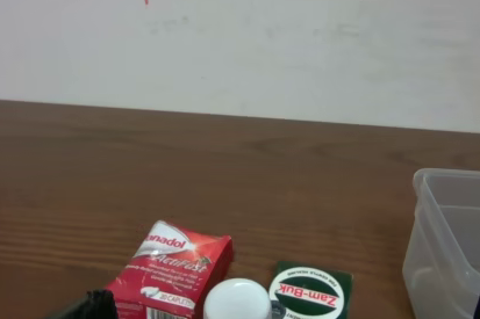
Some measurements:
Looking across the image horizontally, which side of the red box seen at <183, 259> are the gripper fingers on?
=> Right
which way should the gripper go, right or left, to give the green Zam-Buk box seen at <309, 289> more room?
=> Left
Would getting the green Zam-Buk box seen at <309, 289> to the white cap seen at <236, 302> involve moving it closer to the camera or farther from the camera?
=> Closer
